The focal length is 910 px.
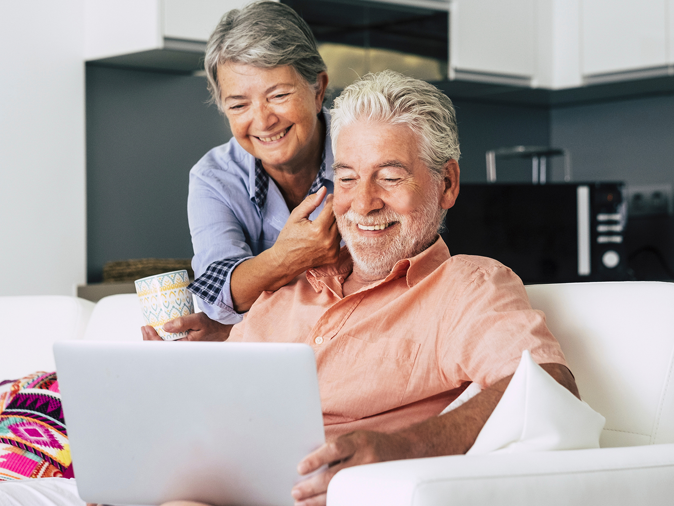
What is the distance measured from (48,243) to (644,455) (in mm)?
2484

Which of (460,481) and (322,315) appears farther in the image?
(322,315)

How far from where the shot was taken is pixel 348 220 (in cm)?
152

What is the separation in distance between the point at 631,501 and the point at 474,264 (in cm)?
48

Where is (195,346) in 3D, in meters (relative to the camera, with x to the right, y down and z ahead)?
(-0.16, 0.10, 1.01)

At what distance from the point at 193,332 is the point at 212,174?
38 cm

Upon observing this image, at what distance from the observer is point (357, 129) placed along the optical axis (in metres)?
1.49

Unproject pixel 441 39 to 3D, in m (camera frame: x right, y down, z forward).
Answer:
(0.40, -0.83, 3.54)

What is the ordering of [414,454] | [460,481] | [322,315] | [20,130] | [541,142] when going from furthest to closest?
[541,142], [20,130], [322,315], [414,454], [460,481]

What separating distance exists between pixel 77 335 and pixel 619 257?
6.93ft

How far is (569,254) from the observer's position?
3402 mm

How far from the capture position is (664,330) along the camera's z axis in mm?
1303

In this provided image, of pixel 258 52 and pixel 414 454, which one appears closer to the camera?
pixel 414 454

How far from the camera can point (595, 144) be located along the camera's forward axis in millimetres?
4092

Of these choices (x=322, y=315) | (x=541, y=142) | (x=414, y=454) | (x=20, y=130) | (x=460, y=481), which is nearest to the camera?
(x=460, y=481)

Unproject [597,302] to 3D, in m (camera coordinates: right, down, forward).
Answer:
(0.41, 0.08, 1.41)

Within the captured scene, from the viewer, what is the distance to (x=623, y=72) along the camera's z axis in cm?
362

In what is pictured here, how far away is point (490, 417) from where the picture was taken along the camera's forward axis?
1168 mm

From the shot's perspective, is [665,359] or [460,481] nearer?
[460,481]

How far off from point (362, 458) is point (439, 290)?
0.41m

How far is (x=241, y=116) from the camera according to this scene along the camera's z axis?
5.70 feet

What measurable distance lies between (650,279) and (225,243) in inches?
106

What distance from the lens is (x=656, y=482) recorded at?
3.45 ft
